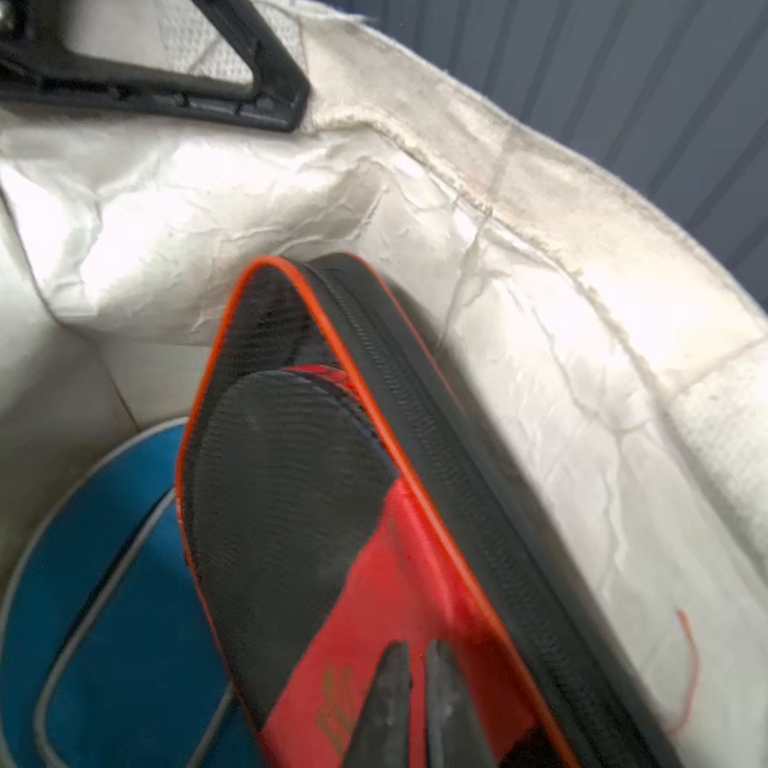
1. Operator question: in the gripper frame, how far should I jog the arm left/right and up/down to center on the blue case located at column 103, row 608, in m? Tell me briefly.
Go 0.164 m to the left and 0.103 m down.
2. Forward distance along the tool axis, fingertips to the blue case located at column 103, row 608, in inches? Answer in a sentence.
Along the tool axis, the blue case located at column 103, row 608 sits beyond the tool tip by 4.1 in.
